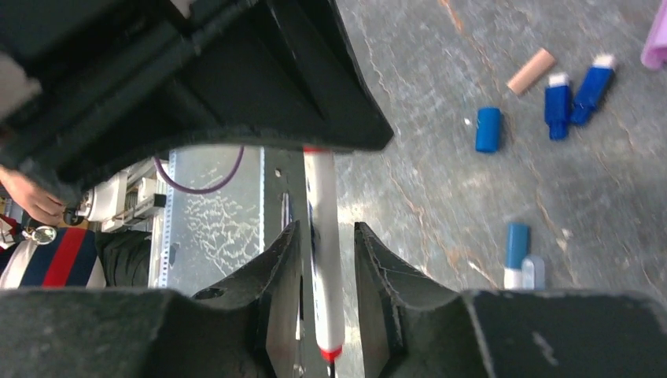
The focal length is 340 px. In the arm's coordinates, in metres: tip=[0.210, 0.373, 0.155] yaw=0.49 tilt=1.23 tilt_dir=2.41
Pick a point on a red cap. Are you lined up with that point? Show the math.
Red cap: pixel (332, 354)
Spot straight below the gripper: (328, 228)
Error right in the picture ≈ -0.008 m
Error up in the picture ≈ -0.055 m
Picture right, in the arm's axes = (cos(yaw), sin(yaw)) = (cos(0.49), sin(0.49)) = (0.882, 0.471)
Picture up, in the arm's axes = (-sin(yaw), cos(yaw)) = (-0.471, 0.882)
Move = error right × picture right + error up × picture up = -0.008 × (0.882, 0.471) + (-0.055) × (-0.471, 0.882) = (0.019, -0.052) m
Goal = tip + move = (0.210, 0.373) + (0.019, -0.052) = (0.229, 0.321) m
Length of the move = √(0.019² + (-0.052)²) = 0.055 m
Lined up (within 0.02 m)? 0.055 ≥ 0.02, so no
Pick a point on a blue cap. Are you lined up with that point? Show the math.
Blue cap: pixel (489, 116)
Spot straight below the gripper: (328, 228)
Error right in the picture ≈ 0.028 m
Error up in the picture ≈ 0.087 m
Picture right, in the arm's axes = (cos(yaw), sin(yaw)) = (cos(0.49), sin(0.49)) = (0.882, 0.471)
Picture up, in the arm's axes = (-sin(yaw), cos(yaw)) = (-0.471, 0.882)
Move = error right × picture right + error up × picture up = 0.028 × (0.882, 0.471) + 0.087 × (-0.471, 0.882) = (-0.016, 0.090) m
Goal = tip + move = (0.210, 0.373) + (-0.016, 0.090) = (0.194, 0.463) m
Length of the move = √((-0.016)² + 0.090²) = 0.091 m
Lined up (within 0.02 m)? 0.091 ≥ 0.02, so no
